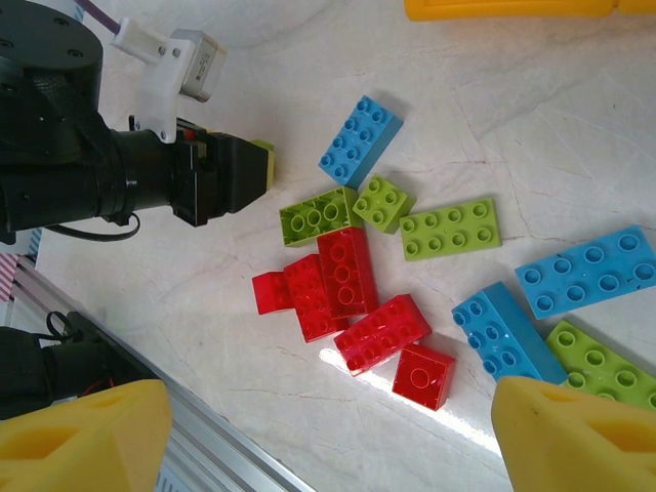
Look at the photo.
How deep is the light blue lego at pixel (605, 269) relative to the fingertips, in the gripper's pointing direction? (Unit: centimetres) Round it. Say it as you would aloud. twelve centimetres
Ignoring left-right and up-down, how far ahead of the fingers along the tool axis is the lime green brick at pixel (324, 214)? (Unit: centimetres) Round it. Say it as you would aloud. twenty-two centimetres
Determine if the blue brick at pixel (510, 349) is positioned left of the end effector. no
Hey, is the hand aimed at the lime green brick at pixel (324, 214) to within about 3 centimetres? no
